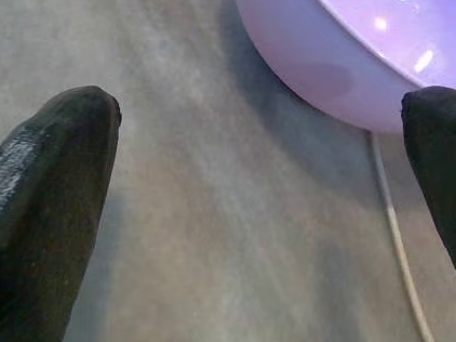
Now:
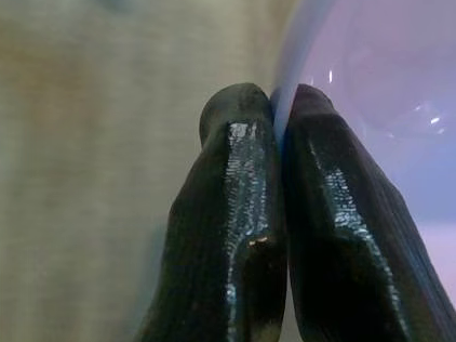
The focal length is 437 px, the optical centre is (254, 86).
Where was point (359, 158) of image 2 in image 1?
on the gripper
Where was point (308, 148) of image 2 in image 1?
on the gripper
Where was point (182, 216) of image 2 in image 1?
on the gripper
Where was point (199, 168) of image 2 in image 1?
on the gripper
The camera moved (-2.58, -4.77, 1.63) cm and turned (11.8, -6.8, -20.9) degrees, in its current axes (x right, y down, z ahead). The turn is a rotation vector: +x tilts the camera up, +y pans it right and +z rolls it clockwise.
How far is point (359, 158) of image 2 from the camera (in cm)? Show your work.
Match in image 1: it moves with the camera, so can't triangulate
Estimated depth ≈ 6.5 cm
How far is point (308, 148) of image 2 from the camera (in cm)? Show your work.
Match in image 1: it moves with the camera, so can't triangulate
Estimated depth ≈ 6.7 cm
